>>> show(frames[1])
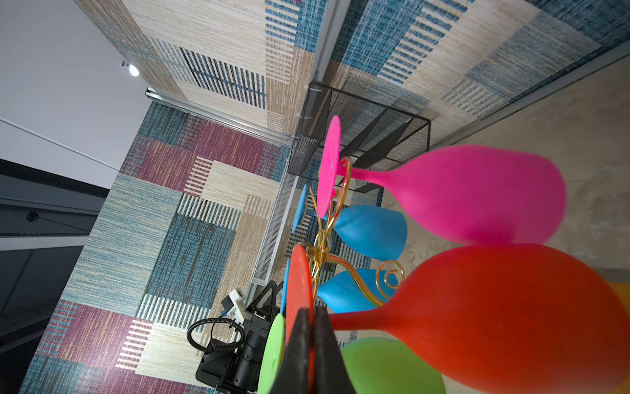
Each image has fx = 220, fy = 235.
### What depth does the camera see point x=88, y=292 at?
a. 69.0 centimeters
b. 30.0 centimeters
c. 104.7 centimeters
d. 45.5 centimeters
a

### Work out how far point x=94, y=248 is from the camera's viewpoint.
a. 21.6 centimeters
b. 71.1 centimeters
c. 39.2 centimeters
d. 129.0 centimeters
b

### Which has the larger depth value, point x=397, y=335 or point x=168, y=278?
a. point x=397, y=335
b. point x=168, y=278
b

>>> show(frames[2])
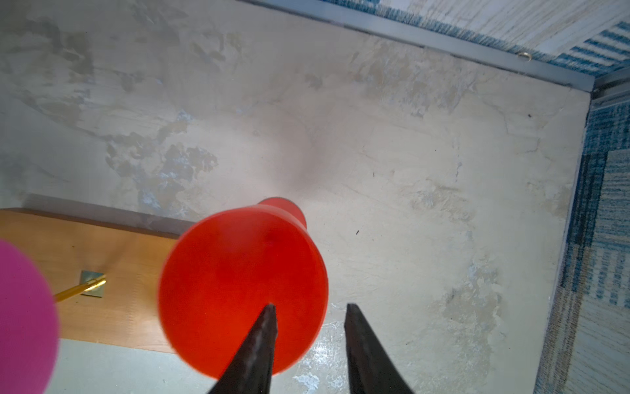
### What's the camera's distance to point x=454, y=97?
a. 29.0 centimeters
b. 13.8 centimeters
a

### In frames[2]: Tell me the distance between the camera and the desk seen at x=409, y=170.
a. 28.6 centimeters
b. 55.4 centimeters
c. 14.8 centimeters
a

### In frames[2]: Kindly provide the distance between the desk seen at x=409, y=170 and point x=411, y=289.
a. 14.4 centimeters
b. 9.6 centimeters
a

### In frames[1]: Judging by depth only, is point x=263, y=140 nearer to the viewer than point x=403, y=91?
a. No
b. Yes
a

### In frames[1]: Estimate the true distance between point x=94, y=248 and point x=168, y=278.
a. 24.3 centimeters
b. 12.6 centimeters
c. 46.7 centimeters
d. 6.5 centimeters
a

